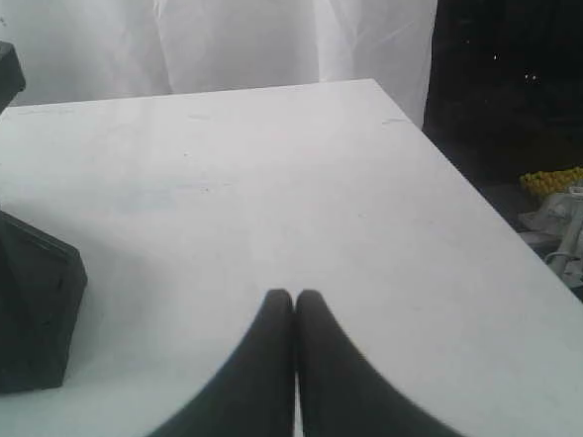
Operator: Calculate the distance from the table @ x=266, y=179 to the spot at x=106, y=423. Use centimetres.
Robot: 27.6
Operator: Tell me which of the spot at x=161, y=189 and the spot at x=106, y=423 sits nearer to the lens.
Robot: spot at x=106, y=423
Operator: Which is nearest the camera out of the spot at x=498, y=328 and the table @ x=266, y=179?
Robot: spot at x=498, y=328
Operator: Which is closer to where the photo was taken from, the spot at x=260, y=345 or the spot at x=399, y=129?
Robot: spot at x=260, y=345
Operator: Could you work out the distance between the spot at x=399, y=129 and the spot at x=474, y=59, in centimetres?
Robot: 118.2
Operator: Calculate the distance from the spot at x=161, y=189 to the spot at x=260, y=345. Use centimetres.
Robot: 41.4
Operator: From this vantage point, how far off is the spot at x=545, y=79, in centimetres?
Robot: 161.1
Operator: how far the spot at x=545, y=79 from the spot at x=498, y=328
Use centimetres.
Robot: 156.0
